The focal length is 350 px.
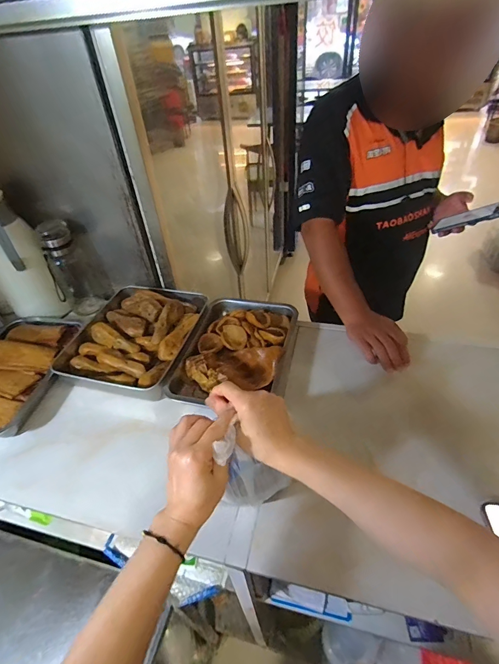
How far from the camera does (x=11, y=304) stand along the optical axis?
32.85 inches

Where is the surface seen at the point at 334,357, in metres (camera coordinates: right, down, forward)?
(0.170, 0.051, 0.700)

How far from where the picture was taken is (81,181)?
74.0 centimetres

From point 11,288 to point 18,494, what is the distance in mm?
460

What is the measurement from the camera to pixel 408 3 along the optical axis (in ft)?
2.201

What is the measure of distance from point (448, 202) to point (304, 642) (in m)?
1.205

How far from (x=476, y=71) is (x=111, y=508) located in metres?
0.959

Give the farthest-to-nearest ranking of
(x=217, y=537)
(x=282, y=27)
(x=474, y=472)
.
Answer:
(x=282, y=27)
(x=474, y=472)
(x=217, y=537)

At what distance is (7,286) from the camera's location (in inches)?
30.89

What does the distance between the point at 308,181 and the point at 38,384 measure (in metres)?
0.699

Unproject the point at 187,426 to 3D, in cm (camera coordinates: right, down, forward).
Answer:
(-7.4, 11.3, 41.6)

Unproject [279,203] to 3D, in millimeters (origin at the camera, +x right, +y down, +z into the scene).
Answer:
(195, -837, 2281)

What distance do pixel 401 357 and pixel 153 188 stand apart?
59.4 cm

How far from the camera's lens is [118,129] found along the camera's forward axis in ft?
2.116

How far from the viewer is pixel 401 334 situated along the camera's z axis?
2.318 feet

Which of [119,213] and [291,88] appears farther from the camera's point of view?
[291,88]

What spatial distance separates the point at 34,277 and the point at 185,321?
355 mm

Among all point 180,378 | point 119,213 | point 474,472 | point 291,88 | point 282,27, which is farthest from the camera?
point 291,88

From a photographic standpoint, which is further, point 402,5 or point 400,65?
point 400,65

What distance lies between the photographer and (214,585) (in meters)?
0.619

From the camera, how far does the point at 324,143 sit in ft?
2.445

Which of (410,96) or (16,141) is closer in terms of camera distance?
(16,141)

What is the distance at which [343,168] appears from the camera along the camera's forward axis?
771mm
